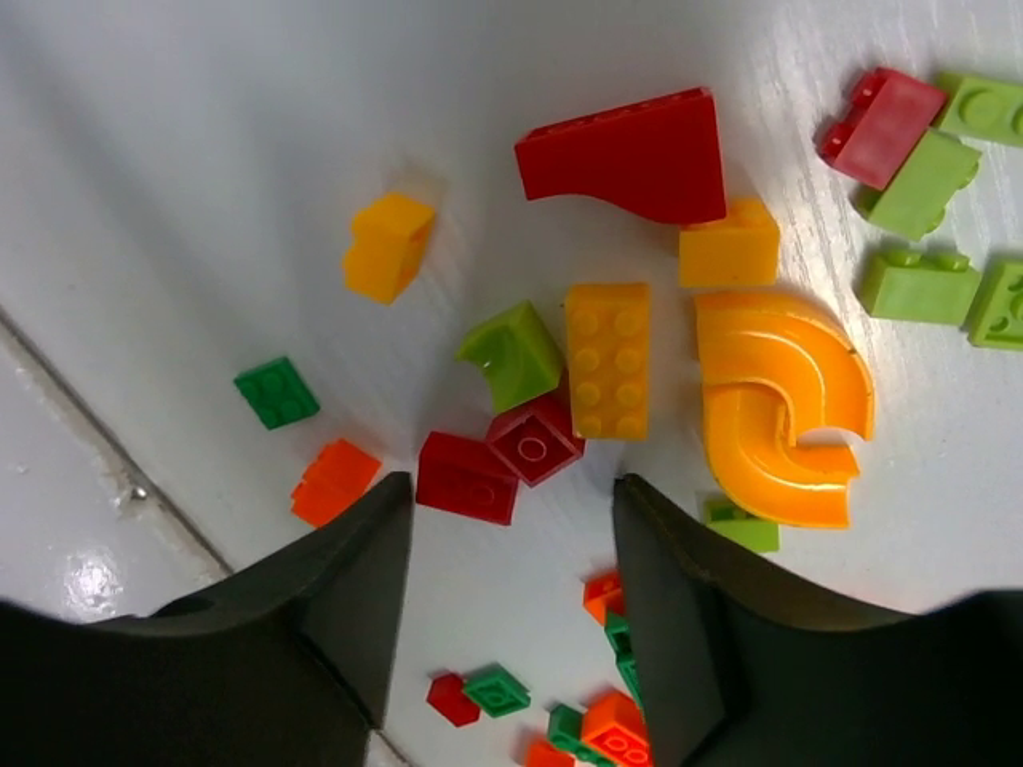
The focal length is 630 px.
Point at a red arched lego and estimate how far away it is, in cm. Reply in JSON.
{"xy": [644, 158], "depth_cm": 9.9}
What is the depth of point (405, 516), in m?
0.133
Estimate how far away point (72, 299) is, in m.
0.152
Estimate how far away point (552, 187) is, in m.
0.104
